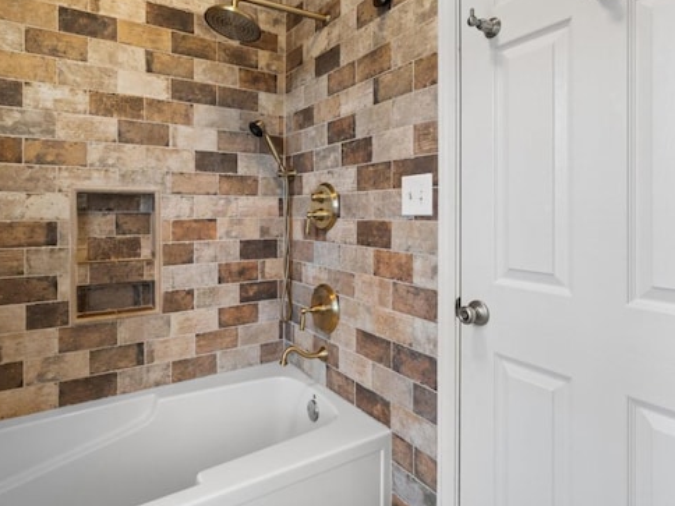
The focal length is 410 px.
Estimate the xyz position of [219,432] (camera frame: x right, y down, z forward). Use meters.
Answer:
(-0.52, 0.80, 1.84)

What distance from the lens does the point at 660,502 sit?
2.74 feet

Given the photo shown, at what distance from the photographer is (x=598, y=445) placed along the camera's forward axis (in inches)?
36.1

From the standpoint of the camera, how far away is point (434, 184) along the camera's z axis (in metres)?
1.24

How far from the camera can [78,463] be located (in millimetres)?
1584

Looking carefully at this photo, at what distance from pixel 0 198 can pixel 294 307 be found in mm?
1275

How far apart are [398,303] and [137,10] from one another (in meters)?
1.62

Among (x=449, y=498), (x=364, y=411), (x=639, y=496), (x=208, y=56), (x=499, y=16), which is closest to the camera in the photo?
(x=639, y=496)

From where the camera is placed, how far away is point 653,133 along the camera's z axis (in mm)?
802

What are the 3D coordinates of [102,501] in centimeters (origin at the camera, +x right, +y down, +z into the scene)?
(-90, 95, 159)

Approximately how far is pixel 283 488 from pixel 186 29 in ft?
6.12

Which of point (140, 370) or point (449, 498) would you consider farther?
point (140, 370)

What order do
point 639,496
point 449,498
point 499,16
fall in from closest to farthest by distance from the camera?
point 639,496
point 499,16
point 449,498

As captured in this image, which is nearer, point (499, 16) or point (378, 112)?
point (499, 16)

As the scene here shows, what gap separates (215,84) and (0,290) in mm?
1215

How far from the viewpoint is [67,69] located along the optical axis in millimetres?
1558

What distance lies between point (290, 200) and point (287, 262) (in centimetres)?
32

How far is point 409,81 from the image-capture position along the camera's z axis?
4.29 ft

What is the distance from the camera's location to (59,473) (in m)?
1.55

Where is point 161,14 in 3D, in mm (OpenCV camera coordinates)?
(-772, -1045, 1725)

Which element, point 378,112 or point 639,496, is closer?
point 639,496

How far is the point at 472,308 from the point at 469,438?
1.24ft

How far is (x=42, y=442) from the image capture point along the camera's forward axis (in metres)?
1.55
